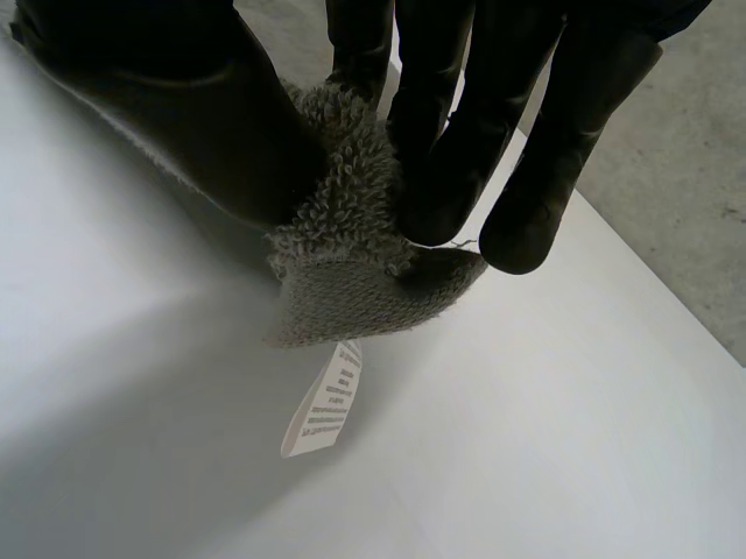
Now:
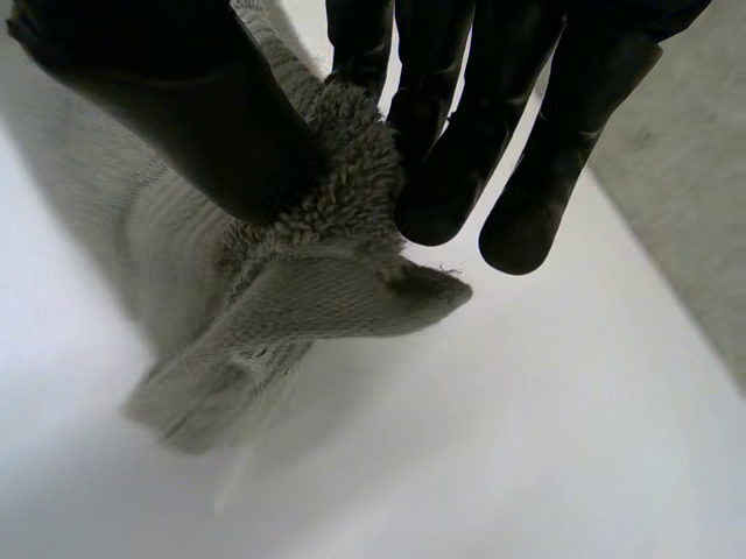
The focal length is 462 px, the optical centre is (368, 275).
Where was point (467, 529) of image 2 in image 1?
[561, 486]
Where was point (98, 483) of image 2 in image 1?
[142, 486]
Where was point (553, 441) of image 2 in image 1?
[601, 388]
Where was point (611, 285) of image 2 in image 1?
[594, 244]
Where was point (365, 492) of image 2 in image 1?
[453, 459]
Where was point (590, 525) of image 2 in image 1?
[660, 468]
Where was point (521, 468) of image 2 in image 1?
[585, 417]
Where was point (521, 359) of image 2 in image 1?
[548, 311]
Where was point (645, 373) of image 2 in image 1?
[648, 320]
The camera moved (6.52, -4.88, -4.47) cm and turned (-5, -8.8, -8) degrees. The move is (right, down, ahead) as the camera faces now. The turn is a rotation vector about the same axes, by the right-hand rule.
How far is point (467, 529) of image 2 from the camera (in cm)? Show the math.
Same point in image 1: (561, 486)
Lens distortion: small
Corrected for the turn = (561, 486) rotated by (5, 8.8, 8) degrees = (610, 483)
Disparity in x = 610 − 467 = 143 px
Pixels from centre = 610 − 368 = 242 px
Depth = (focal length × move right − pixels from centre × move ahead) ÷ disparity = (462 × 6.52 − 242 × (-4.47)) ÷ 143 = (3012.24 − (-1081.74)) ÷ 143 = 4093.98 ÷ 143 = 28.6 cm
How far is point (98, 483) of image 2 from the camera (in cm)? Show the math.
Same point in image 1: (142, 486)
Lens distortion: small
Corrected for the turn = (142, 486) rotated by (5, 8.8, 8) degrees = (208, 403)
Disparity in x = 208 − 98 = 110 px
Pixels from centre = 208 − 368 = -160 px
Depth = (focal length × move right − pixels from centre × move ahead) ÷ disparity = (462 × 6.52 − (-160) × (-4.47)) ÷ 110 = (3012.24 − 715.2) ÷ 110 = 2297.04 ÷ 110 = 20.9 cm
